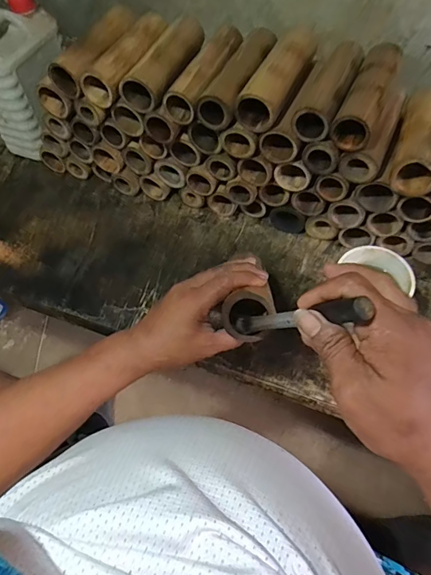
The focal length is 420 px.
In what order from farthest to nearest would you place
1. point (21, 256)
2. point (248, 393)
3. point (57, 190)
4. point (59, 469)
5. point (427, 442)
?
1. point (248, 393)
2. point (57, 190)
3. point (21, 256)
4. point (59, 469)
5. point (427, 442)

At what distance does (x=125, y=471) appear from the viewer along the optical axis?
0.335 meters

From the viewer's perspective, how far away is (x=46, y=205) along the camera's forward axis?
78.1cm

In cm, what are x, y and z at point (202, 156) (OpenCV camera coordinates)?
(-2.0, -20.4, 65.1)

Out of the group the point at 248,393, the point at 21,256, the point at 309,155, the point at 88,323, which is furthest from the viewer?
the point at 248,393

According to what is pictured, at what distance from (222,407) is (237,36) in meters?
0.833

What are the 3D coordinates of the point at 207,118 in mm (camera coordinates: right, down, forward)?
(-11, -230, 567)

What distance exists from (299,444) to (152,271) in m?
0.618

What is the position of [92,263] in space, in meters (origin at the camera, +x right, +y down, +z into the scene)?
(-0.208, -0.041, 0.701)

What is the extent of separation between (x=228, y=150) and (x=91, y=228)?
0.292m

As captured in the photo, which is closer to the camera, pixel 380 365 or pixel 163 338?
pixel 380 365

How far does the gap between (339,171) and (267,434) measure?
716 millimetres

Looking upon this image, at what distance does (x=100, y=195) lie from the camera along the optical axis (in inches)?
30.53

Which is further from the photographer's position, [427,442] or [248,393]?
[248,393]

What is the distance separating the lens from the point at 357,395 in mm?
239

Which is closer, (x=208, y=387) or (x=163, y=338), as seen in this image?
(x=163, y=338)

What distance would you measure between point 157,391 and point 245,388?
0.231m

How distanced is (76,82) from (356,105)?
39.3 centimetres

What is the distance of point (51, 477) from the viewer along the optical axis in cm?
35.7

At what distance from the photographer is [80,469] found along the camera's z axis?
1.157ft

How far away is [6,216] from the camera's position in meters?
0.776

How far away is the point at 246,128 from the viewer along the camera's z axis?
56.4cm

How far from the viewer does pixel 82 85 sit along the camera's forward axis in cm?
60.6
